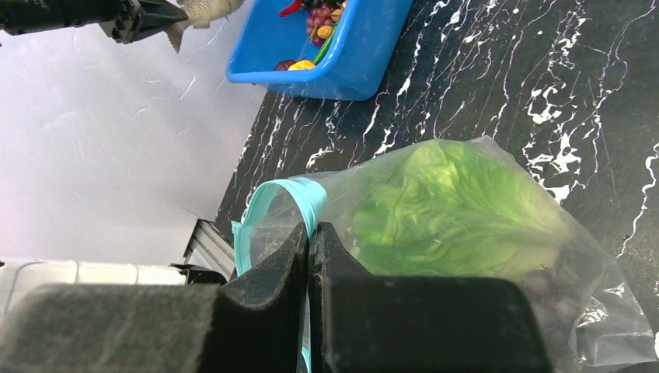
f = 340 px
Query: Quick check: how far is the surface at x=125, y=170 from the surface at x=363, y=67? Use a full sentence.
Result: The vector from the surface at x=125, y=170 to the surface at x=363, y=67 has a length of 0.51 meters.
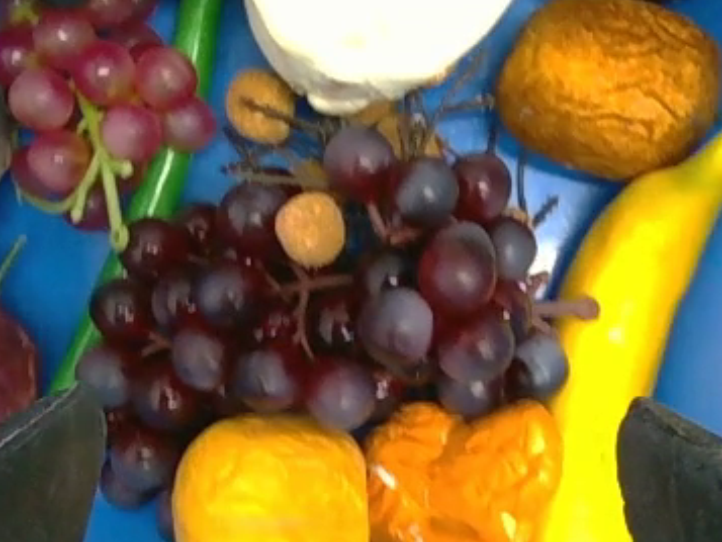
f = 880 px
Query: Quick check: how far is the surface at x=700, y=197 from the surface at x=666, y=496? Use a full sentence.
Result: The vector from the surface at x=700, y=197 to the surface at x=666, y=496 has a length of 0.14 meters.
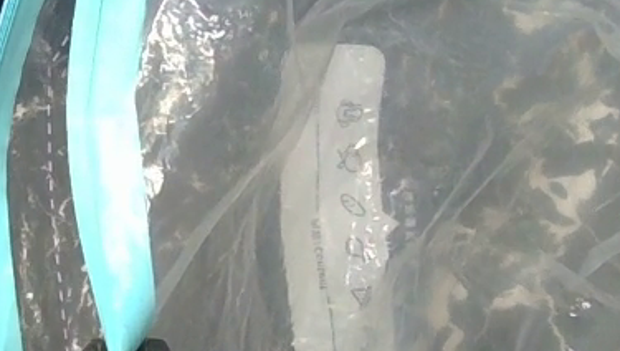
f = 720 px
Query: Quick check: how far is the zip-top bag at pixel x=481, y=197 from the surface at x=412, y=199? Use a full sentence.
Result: The vector from the zip-top bag at pixel x=481, y=197 to the surface at x=412, y=199 has a length of 0.03 meters.
